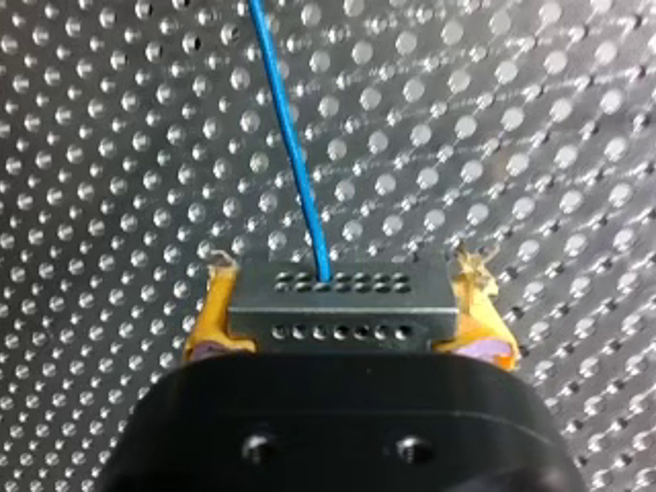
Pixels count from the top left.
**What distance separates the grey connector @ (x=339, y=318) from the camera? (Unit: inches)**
I'd say 4.5 inches.

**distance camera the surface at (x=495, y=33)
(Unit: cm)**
I'd estimate 26.0 centimetres.

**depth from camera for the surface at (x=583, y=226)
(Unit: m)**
Roughly 0.271 metres.

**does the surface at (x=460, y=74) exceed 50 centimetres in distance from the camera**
No.

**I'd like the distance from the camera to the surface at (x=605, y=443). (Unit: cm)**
Looks like 29.4 centimetres.

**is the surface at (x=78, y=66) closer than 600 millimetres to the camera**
Yes.

